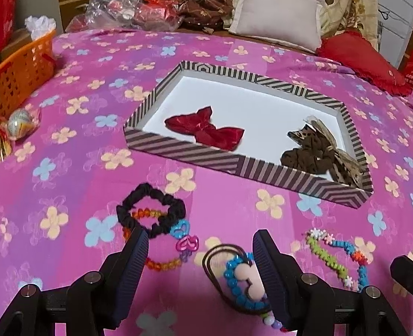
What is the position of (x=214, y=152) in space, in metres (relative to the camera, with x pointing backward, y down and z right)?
(-0.254, -0.017, 0.009)

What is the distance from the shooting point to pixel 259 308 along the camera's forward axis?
16.8 cm

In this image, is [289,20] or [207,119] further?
[289,20]

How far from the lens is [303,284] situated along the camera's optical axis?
2.81 inches

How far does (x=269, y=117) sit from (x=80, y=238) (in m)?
0.324

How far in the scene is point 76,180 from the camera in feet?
0.823

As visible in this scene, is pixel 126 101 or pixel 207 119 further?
pixel 126 101

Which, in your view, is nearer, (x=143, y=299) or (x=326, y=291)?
(x=326, y=291)

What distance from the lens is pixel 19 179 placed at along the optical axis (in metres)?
0.241

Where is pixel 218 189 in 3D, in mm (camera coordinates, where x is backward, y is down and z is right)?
(-262, 25, 14)

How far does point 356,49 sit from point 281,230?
0.868 meters

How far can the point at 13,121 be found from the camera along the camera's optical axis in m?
0.266

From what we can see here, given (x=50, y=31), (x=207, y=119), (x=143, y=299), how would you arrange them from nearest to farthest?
(x=143, y=299) → (x=207, y=119) → (x=50, y=31)

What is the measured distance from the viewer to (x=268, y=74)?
47.8 cm

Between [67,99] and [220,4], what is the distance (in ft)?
2.477

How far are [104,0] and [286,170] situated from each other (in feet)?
3.101

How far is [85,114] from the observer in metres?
0.338

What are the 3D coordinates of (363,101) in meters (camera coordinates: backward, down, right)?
(-0.491, -0.182, 0.420)

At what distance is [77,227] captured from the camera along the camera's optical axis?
0.211m

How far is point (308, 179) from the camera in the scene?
243 millimetres

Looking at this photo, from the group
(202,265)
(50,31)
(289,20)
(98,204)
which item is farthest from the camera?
(289,20)

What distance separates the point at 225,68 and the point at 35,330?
43.9 cm

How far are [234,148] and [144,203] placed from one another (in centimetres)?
14.0
